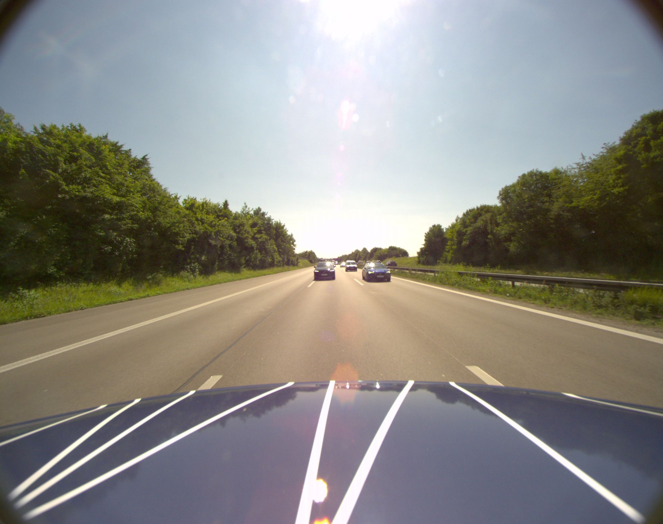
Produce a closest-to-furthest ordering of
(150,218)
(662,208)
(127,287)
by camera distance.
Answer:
1. (127,287)
2. (150,218)
3. (662,208)

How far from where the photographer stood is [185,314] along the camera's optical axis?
8.24 m

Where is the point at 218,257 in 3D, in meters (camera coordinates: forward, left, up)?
(30.03, 14.69, 0.97)

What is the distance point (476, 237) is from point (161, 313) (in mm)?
53203

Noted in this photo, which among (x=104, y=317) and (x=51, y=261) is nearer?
(x=104, y=317)

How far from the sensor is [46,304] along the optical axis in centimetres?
1002

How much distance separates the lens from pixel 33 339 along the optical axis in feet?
18.8

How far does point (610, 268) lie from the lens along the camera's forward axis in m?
24.5

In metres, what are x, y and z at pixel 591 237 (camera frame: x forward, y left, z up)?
(29.15, -32.43, 3.37)

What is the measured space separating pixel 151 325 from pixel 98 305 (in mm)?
5797

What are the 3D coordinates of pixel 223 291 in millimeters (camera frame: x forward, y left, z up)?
(14918, 6985, -1727)

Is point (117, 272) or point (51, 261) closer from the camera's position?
point (51, 261)

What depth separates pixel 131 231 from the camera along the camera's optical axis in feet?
54.2

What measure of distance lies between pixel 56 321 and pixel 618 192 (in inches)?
1507

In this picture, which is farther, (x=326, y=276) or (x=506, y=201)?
(x=506, y=201)

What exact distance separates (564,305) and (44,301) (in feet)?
66.9

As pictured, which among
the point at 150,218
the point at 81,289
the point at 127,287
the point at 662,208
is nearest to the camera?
the point at 81,289

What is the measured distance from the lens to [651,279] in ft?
62.3

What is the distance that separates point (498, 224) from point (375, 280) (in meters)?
33.8

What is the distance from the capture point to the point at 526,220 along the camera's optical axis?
33148mm

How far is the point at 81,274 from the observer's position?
1282cm

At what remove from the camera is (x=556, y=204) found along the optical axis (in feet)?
94.1

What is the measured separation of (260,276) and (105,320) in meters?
24.1
